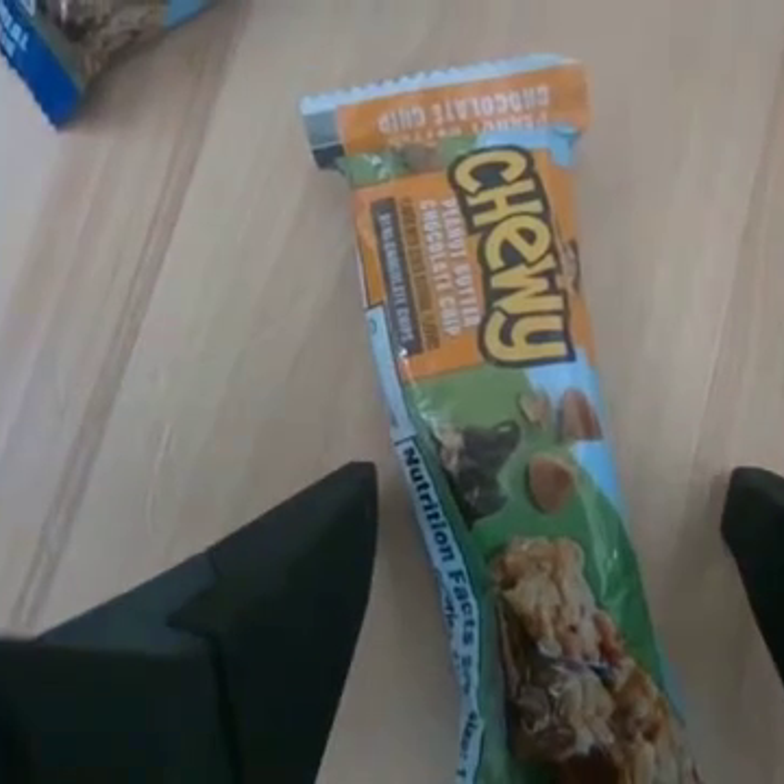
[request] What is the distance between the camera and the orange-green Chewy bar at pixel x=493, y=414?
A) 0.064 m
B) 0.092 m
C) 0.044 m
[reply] B
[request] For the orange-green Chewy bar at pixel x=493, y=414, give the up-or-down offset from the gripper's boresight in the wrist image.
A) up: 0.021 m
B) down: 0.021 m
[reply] A
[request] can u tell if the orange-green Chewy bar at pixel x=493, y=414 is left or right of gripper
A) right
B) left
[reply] B
